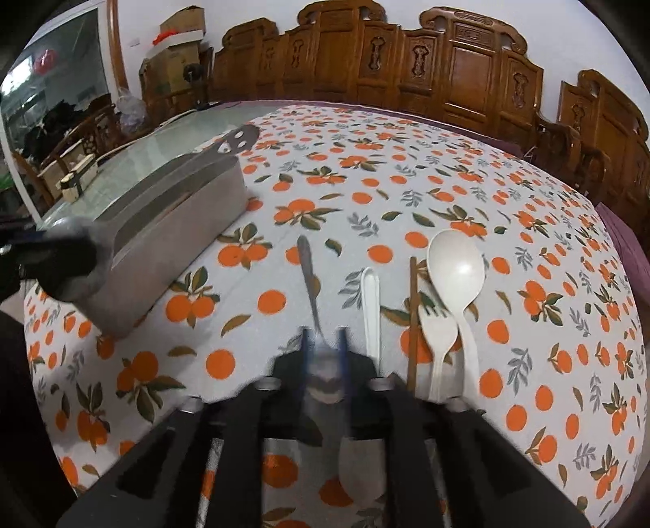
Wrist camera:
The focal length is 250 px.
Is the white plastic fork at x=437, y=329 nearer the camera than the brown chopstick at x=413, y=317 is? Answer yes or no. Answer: yes
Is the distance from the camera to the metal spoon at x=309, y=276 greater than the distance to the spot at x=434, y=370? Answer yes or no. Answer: yes
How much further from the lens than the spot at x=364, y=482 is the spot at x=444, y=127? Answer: 71.5 centimetres
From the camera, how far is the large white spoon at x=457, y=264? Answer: 16.9 centimetres
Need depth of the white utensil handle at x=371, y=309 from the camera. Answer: 16.8 centimetres
